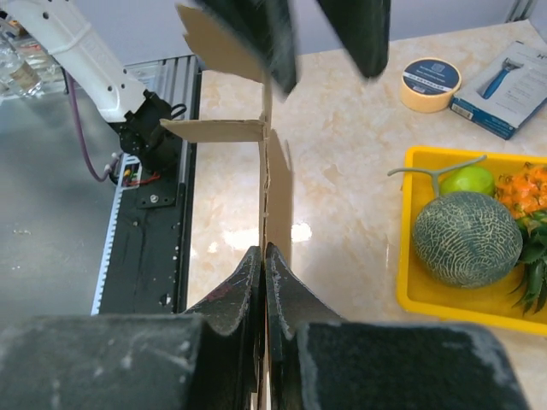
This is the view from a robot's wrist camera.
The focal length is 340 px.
Operator: Looking at the melon at 467,238, how wide is it?
Robot: 4.2 inches
Operator: Find the depth of the blue-grey box at 504,79.
Robot: 22.8 inches
Operator: What distance is there between the tape roll at 429,83 and the blue-grey box at 504,79?
Robot: 5.0 inches
